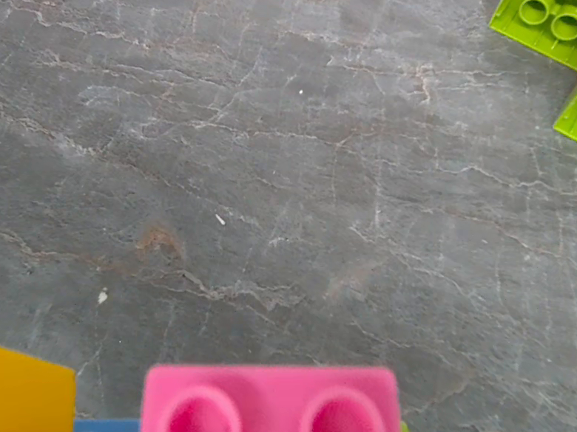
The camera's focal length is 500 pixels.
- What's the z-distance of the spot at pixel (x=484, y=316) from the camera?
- 7.5 in.
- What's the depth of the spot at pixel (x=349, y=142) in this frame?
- 8.7 in.
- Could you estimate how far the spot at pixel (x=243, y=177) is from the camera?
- 8.3 in.
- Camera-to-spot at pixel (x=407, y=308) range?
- 7.5 in.
